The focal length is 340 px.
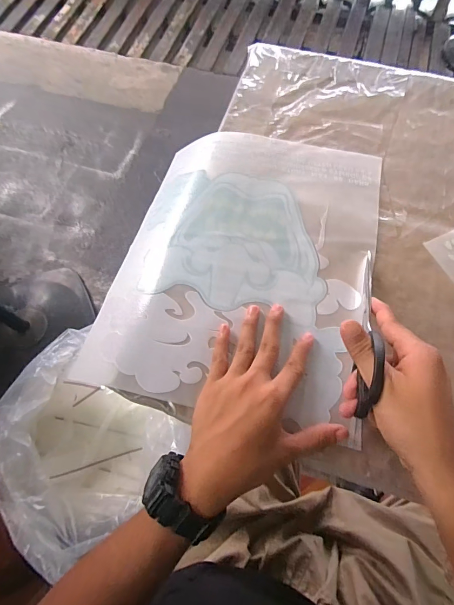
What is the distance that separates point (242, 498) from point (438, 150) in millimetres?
527

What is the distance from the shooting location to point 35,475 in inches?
25.88

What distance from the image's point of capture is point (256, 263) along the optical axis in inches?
15.09

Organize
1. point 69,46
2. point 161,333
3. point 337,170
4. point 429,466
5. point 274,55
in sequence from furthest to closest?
point 69,46 > point 274,55 > point 337,170 > point 161,333 > point 429,466

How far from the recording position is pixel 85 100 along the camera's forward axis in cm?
152.7

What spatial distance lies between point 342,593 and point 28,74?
216.6cm

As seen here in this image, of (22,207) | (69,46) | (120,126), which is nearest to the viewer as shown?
(22,207)

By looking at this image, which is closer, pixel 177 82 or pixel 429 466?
pixel 429 466

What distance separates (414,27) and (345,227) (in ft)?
7.064

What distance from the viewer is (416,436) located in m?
0.239

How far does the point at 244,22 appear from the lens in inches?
76.17

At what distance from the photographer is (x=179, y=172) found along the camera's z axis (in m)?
0.465

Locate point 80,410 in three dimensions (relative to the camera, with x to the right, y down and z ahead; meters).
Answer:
(-0.343, 0.253, 0.802)

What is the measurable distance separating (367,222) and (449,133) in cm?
19.3

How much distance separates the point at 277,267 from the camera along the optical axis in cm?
38.1

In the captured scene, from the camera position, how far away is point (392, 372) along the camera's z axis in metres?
0.261

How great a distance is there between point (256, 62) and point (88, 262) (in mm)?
1022

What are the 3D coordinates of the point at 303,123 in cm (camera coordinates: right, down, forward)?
(10.3, -24.1, 46.0)

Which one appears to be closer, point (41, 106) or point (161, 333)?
point (161, 333)

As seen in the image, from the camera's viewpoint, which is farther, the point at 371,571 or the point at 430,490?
the point at 371,571

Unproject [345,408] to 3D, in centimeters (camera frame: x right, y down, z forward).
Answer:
(10.1, 9.0, 29.0)

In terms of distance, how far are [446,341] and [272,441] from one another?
21.0cm

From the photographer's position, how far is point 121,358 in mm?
351
